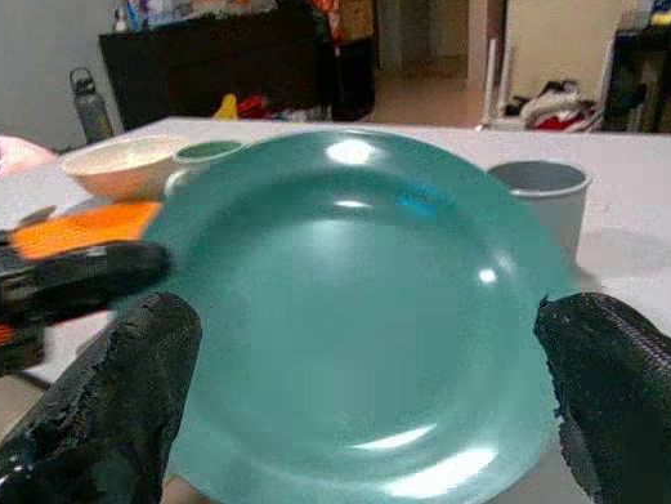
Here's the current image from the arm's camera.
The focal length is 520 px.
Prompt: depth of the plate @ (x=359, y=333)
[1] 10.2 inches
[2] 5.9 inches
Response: [1] 10.2 inches

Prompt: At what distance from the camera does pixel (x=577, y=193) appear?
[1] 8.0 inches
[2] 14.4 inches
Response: [2] 14.4 inches

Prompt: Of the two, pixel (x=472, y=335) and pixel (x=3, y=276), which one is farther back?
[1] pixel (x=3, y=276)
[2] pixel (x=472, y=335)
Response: [2] pixel (x=472, y=335)

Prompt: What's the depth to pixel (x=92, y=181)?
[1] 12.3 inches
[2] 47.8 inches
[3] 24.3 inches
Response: [3] 24.3 inches

